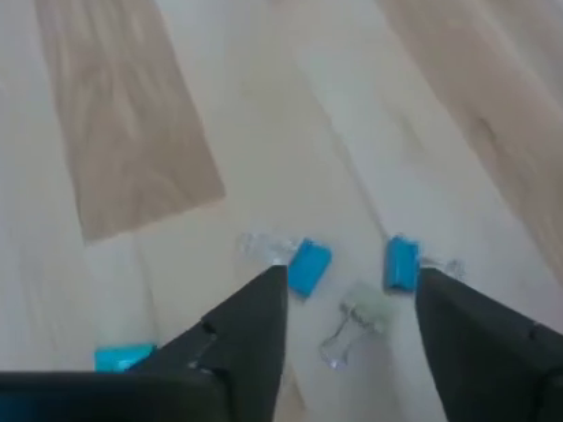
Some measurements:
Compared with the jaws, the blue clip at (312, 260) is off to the left.
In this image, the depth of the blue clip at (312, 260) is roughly 13.6 cm.
